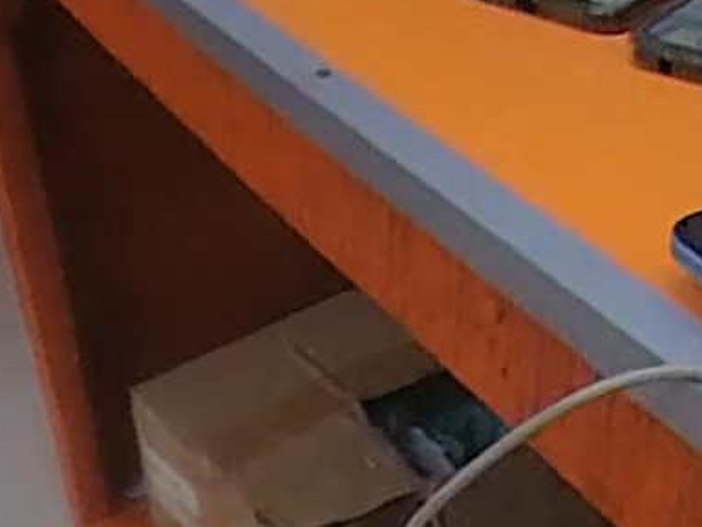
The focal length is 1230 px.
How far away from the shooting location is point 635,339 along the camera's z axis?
29.3 cm

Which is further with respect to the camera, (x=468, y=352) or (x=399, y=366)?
(x=399, y=366)

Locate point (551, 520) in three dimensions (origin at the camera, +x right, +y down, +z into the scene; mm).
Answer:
(144, 185, 882)

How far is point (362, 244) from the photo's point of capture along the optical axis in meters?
0.421

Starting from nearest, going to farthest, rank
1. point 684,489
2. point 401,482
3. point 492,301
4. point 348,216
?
point 684,489
point 492,301
point 348,216
point 401,482

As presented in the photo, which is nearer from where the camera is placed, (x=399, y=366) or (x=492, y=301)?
(x=492, y=301)

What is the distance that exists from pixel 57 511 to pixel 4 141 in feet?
1.704

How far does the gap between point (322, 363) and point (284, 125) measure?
0.670 meters

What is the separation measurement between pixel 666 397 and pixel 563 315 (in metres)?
0.045

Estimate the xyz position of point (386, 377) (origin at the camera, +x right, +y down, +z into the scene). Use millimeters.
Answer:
(31, 99, 1067)

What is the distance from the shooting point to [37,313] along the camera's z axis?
1117 mm

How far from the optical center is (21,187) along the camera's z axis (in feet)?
3.355

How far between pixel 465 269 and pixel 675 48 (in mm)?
117

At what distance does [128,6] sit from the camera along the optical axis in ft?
1.778

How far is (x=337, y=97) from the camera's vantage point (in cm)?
41.8

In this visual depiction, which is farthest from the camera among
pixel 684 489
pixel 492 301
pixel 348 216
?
pixel 348 216

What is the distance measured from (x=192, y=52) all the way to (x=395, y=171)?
15.5cm

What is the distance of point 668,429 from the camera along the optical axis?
0.963 ft

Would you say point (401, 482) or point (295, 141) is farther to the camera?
point (401, 482)

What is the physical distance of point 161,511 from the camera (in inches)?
44.16

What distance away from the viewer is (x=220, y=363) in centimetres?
109.1

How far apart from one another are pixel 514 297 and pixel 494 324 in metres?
0.018

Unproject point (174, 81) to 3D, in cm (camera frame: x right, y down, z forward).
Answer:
(-7.4, -7.7, 52.1)
